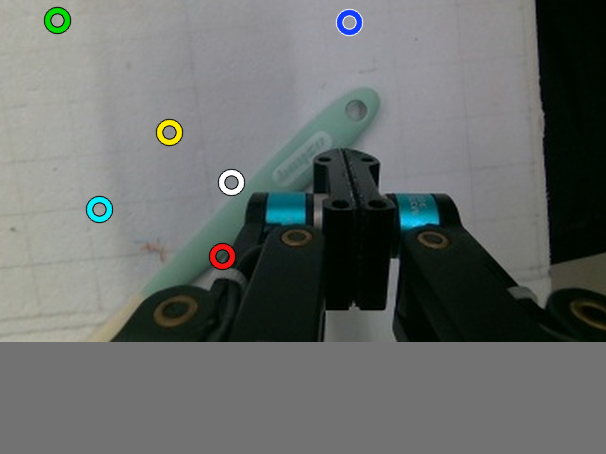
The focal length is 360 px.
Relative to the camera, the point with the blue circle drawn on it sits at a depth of 12.6 cm.
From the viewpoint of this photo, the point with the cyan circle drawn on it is 13.5 cm away.
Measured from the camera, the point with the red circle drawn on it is 13.3 cm away.
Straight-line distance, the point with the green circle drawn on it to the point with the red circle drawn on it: 10.3 cm.
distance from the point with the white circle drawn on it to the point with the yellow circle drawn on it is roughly 2.9 cm
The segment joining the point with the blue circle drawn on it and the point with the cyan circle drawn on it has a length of 11.4 cm.
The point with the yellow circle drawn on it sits 13.2 cm from the camera.
